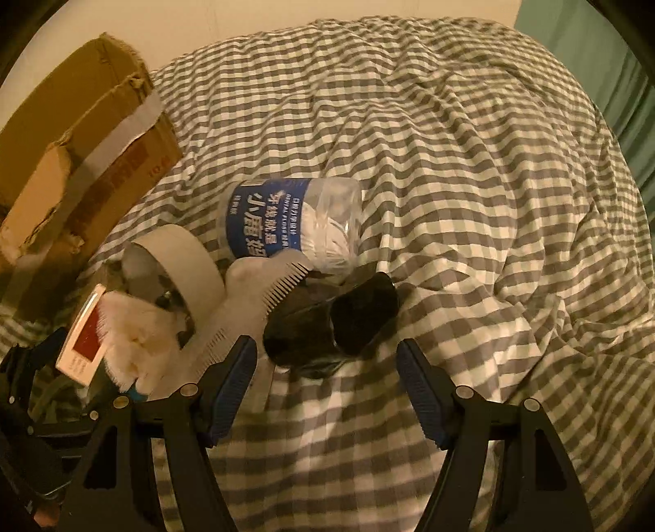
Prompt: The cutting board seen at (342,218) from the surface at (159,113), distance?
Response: not in this picture

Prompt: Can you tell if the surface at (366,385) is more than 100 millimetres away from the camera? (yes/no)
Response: yes

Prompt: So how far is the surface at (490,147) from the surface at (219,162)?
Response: 292 millimetres

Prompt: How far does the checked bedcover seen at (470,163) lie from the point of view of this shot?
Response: 196 millimetres

